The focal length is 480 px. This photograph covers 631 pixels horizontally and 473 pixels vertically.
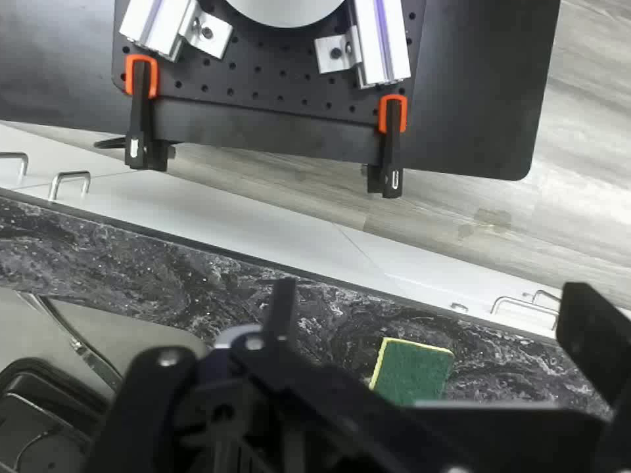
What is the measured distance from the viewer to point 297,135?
0.530m

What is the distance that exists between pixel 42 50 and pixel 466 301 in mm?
524

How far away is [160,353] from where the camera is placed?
108 mm

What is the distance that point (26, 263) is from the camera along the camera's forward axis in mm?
476

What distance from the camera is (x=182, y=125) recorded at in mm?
516

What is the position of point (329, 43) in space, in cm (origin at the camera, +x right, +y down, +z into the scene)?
(1.5, -20.0, 49.9)

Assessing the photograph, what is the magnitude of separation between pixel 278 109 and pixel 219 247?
159 mm

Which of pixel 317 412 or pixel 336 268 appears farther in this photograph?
pixel 336 268

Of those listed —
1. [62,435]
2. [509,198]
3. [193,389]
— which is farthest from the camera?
[509,198]

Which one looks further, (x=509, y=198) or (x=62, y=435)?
(x=509, y=198)

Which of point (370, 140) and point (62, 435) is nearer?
point (370, 140)

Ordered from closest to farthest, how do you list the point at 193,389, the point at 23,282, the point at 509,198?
the point at 193,389 < the point at 23,282 < the point at 509,198

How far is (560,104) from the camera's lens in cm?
143.4

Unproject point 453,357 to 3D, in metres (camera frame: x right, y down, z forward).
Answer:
(0.158, 0.139, 0.543)

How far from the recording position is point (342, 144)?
537 mm

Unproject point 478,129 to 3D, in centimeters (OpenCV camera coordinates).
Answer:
(19.2, -12.7, 55.9)

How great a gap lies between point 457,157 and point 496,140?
0.172ft

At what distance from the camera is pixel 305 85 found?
513 mm

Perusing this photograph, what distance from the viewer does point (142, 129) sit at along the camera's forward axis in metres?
0.479

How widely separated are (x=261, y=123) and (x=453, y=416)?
468mm

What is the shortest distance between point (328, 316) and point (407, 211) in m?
0.967

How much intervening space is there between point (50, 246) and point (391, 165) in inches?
13.55

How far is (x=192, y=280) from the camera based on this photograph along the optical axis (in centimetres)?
50.2
